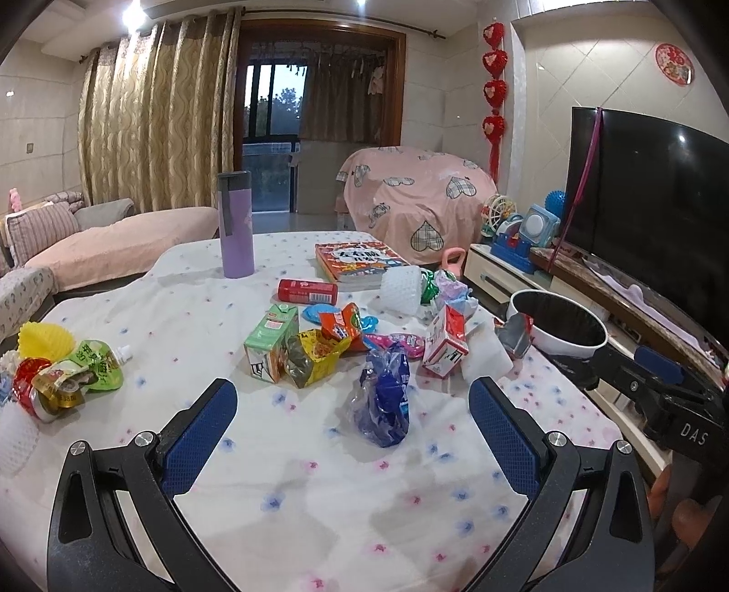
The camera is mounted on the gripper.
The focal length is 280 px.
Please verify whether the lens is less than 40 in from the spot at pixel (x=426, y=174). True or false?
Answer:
false
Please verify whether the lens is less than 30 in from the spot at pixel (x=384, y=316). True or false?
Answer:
true
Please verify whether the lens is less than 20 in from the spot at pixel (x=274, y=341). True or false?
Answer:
true
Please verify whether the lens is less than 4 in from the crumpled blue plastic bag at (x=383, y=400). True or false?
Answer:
false
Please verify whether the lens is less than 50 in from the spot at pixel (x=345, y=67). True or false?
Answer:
false
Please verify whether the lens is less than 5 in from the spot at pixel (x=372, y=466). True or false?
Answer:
false
